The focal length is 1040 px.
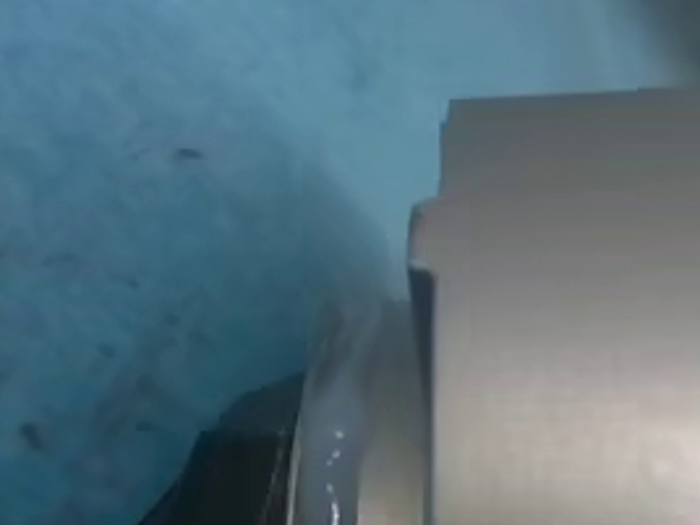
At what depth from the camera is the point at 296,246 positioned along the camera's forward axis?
0.469 feet

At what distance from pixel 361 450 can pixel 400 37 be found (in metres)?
0.125

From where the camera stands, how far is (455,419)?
6.4 cm

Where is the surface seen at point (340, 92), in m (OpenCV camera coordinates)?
(-0.001, -0.027, 0.167)

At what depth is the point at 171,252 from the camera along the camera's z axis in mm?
125

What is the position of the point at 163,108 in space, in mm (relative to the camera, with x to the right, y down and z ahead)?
(-23, -20, 136)

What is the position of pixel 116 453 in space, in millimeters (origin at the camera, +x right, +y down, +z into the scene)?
(-24, 20, 109)

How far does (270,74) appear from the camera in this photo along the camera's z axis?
0.155 metres

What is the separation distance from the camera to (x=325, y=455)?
0.245ft

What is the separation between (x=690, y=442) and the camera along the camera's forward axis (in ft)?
0.206

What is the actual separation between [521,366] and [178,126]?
81 millimetres

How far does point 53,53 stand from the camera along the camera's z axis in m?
0.126

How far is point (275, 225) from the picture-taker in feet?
0.464

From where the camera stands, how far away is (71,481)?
104mm

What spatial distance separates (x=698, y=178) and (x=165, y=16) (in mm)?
89

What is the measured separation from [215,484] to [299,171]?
3.17 inches
